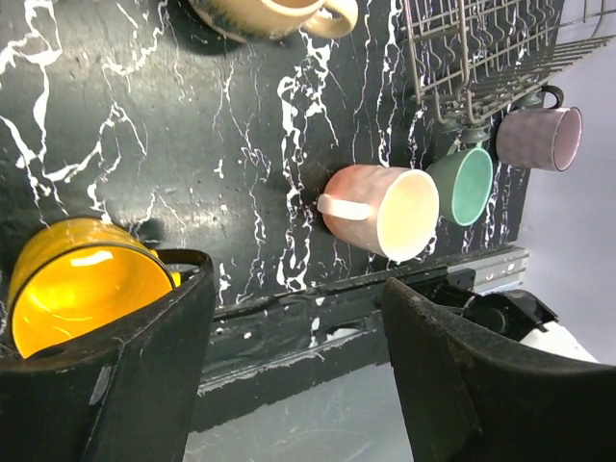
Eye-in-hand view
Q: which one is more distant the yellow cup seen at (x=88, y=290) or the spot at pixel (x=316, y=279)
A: the spot at pixel (x=316, y=279)
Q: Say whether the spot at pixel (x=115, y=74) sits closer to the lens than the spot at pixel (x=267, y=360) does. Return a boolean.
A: true
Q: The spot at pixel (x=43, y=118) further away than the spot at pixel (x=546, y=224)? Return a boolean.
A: false
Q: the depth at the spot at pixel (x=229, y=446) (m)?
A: 0.407 m
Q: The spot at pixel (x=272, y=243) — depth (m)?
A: 0.378 m
